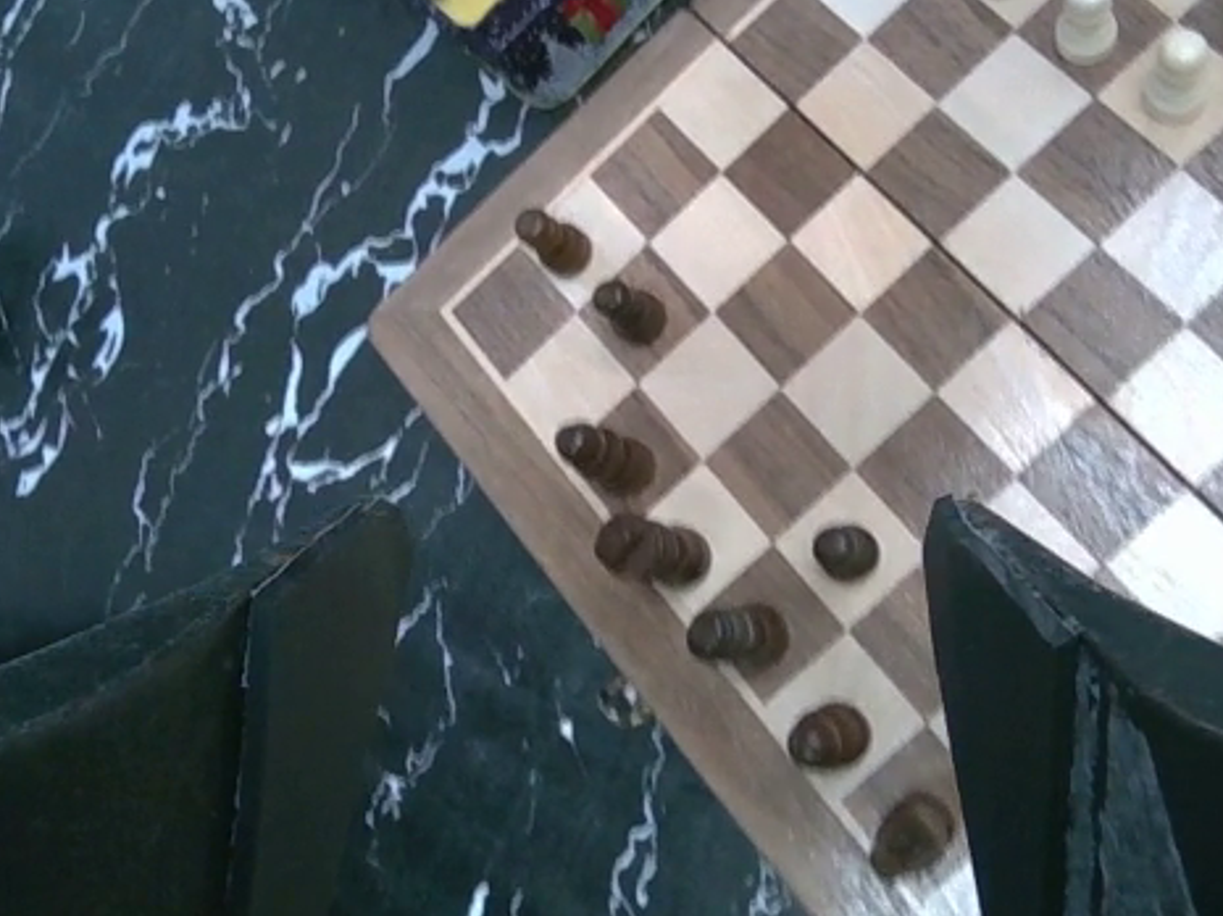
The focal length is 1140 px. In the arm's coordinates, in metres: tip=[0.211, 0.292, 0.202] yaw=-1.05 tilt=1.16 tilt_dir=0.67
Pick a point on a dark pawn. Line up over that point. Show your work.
Dark pawn: at (827, 740)
Going straight down, the gripper lands at: (878, 606)
Error right in the image: about -0.007 m
Error up in the image: about -0.032 m
Image right, in the arm's axes = (cos(yaw), sin(yaw)) = (cos(-1.05), sin(-1.05)) = (0.498, -0.867)
Image up, in the arm's axes = (-sin(yaw), cos(yaw)) = (0.867, 0.498)
Move = error right * image right + error up * image up = -0.007 * (0.498, -0.867) + (-0.032) * (0.867, 0.498) = (-0.031, -0.010) m
Goal = tip + move = (0.211, 0.292) + (-0.031, -0.010) = (0.180, 0.282) m
Distance to move = sqrt((-0.031)^2 + (-0.010)^2) = 0.033 m
Lined up to begin with (within 0.02 m)? 0.033 >= 0.02, so no
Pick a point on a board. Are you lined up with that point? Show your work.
Board: at (1021, 359)
Going straight down, the gripper lands at: (878, 606)
Error right in the image: about 0.042 m
Error up in the image: about 0.063 m
Image right, in the arm's axes = (cos(yaw), sin(yaw)) = (cos(-1.05), sin(-1.05)) = (0.498, -0.867)
Image up, in the arm's axes = (-sin(yaw), cos(yaw)) = (0.867, 0.498)
Move = error right * image right + error up * image up = 0.042 * (0.498, -0.867) + 0.063 * (0.867, 0.498) = (0.076, -0.005) m
Goal = tip + move = (0.211, 0.292) + (0.076, -0.005) = (0.287, 0.287) m
Distance to move = sqrt(0.076^2 + (-0.005)^2) = 0.076 m
Lined up (within 0.02 m)? 0.076 >= 0.02, so no
